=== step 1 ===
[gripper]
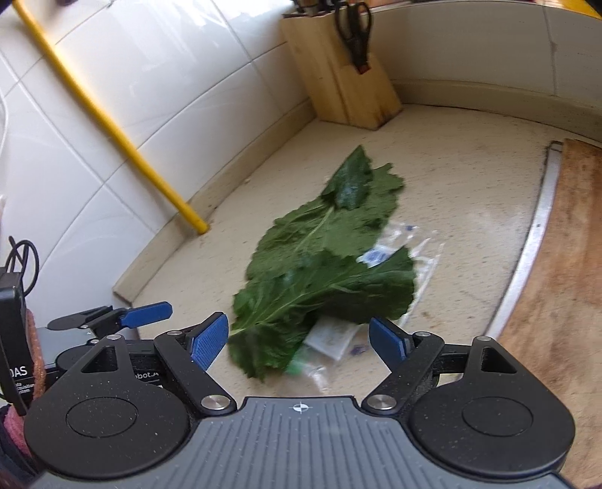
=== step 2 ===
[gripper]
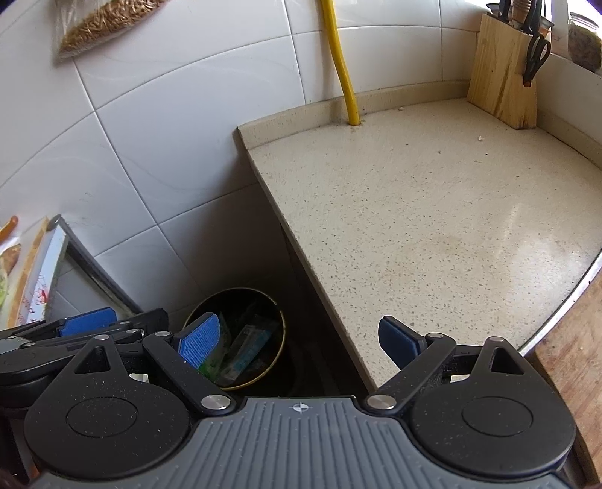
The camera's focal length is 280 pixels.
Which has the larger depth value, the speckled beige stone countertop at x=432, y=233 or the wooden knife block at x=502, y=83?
wooden knife block
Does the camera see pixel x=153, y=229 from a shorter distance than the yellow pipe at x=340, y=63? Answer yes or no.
no
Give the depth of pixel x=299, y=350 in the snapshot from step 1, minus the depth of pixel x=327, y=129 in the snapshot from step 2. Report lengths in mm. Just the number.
-217
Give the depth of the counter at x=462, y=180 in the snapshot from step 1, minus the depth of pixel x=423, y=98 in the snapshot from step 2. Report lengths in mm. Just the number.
-217
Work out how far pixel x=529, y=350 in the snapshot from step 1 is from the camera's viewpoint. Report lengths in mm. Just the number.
122
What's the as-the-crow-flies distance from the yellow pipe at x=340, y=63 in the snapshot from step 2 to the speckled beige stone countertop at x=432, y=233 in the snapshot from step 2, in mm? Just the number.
319
